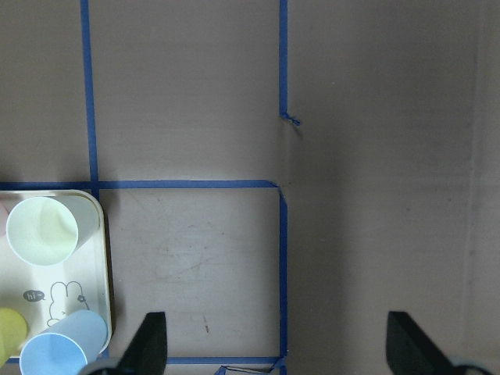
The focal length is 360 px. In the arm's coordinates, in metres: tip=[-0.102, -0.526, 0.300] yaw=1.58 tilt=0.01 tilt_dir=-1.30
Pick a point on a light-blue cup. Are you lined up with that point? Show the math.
Light-blue cup: at (41, 355)
Spot straight below the gripper: (263, 208)
Gap right in the picture ≈ -0.266 m
Gap up in the picture ≈ -0.164 m
Picture right, in the arm's axes = (cos(yaw), sin(yaw)) = (cos(1.58), sin(1.58)) = (-0.009, 1.000)
Picture up, in the arm's axes = (-sin(yaw), cos(yaw)) = (-1.000, -0.009)
Move = gap right * picture right + gap up * picture up = -0.266 * (-0.009, 1.000) + (-0.164) * (-1.000, -0.009) = (0.166, -0.265) m
Goal = tip + move = (-0.102, -0.526) + (0.166, -0.265) = (0.064, -0.791) m
Distance to move = sqrt(0.166^2 + (-0.265)^2) = 0.313 m
Lined up (within 0.02 m)? 0.313 >= 0.02, so no
